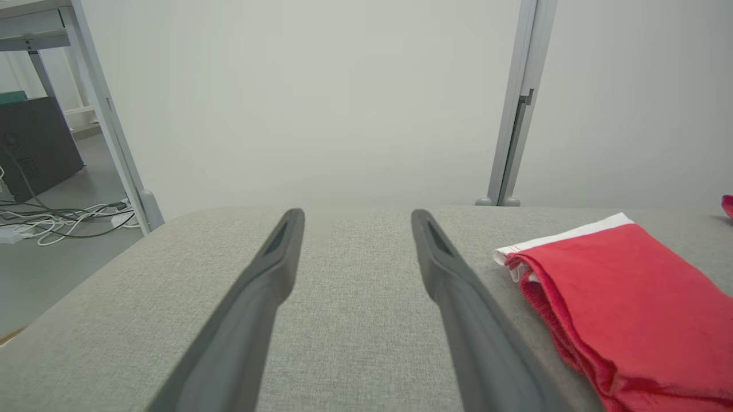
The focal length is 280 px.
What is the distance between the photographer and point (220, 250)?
0.34 m

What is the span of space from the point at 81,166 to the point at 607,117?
8.172ft

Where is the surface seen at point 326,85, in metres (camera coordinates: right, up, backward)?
(-0.092, 0.250, -0.648)

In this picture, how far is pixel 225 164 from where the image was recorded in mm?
773

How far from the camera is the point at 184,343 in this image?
0.736ft

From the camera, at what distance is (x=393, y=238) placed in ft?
1.15

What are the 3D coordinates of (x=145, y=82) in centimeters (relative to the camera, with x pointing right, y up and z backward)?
(-55.4, 28.1, -69.3)

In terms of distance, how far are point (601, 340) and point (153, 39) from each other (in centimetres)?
91.9

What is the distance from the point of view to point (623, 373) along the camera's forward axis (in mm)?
145

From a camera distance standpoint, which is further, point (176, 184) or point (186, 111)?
point (176, 184)

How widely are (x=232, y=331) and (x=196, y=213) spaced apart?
19.16 inches

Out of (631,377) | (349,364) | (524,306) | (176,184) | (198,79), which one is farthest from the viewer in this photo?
(176,184)

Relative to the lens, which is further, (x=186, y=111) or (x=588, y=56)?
(x=186, y=111)

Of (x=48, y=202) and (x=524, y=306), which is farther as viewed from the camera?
(x=48, y=202)

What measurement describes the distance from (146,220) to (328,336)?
3.541ft

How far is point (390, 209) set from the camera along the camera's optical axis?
0.43 meters

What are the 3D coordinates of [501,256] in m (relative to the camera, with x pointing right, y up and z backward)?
(0.127, -0.058, -0.264)

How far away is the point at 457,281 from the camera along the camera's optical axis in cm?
7.0

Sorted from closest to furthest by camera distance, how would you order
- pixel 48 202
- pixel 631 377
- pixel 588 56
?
pixel 631 377
pixel 588 56
pixel 48 202

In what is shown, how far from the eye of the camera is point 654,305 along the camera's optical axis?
187mm

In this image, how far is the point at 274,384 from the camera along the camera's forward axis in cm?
19.3

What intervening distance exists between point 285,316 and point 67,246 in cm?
139.8

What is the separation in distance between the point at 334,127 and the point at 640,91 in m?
0.68
